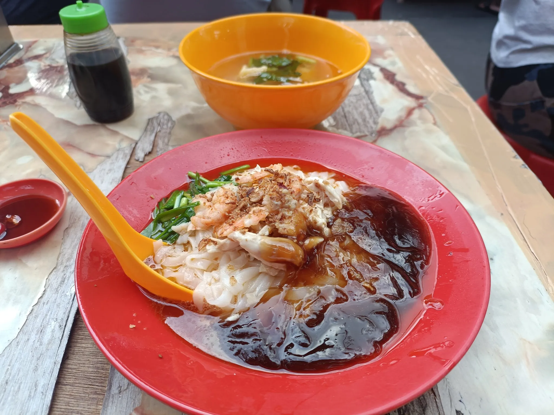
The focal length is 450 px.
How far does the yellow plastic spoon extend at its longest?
13.0 centimeters.
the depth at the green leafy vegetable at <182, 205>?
28.6 centimeters.
